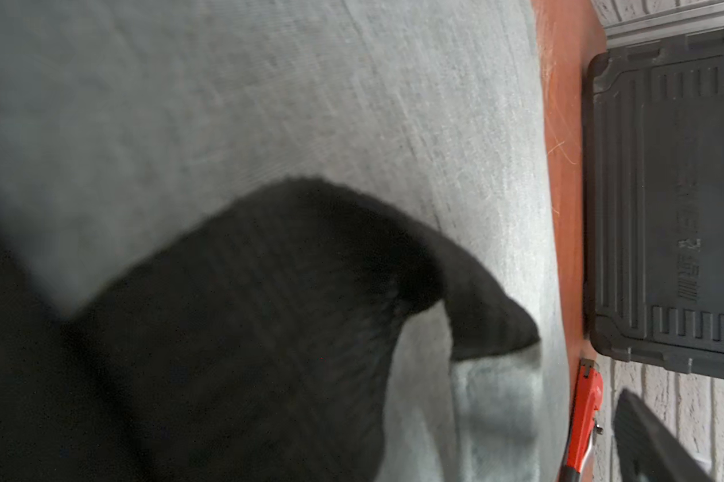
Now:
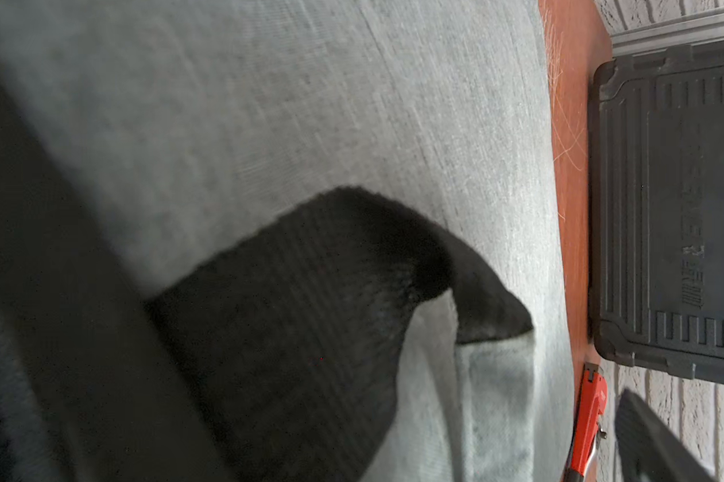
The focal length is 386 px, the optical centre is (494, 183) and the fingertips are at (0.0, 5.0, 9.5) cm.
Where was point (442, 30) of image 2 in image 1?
[428, 13]
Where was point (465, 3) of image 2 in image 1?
out of view
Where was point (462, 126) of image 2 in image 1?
[452, 115]
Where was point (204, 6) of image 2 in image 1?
out of view
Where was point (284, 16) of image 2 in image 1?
out of view
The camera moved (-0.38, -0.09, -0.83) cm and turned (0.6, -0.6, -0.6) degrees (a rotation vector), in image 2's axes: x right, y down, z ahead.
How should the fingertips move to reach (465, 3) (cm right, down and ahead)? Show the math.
Same point in image 1: out of view, so can't triangulate
Depth ≈ 19.7 cm
Right of the camera ≈ -1.4 cm
Down from the camera ≈ -8.6 cm
Offset = (right, down, depth) − fingertips = (-1.4, -8.6, 19.7) − (0.0, 5.0, 9.5) = (-1.4, -13.6, 10.2) cm
Would the fingertips close on that exact spot? no
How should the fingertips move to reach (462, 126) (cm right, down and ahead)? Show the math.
Same point in image 1: (452, 115)
Lens distortion: small
Without the rotation = (452, 115) rotated by (-0.6, 0.6, 0.6) degrees = (457, 119)
Parallax in y = 119 − 126 = -7 px, too small to triangulate
Depth ≈ 18.5 cm
Right of the camera = (x − centre x) × depth ÷ focal length = (462 − 494) × 18.5 ÷ 386 = -1.5 cm
Down from the camera = (y − centre y) × depth ÷ focal length = (126 − 183) × 18.5 ÷ 386 = -2.7 cm
Offset = (right, down, depth) − fingertips = (-1.5, -2.7, 18.5) − (0.0, 5.0, 9.5) = (-1.5, -7.7, 9.0) cm
Would the fingertips close on that exact spot? no
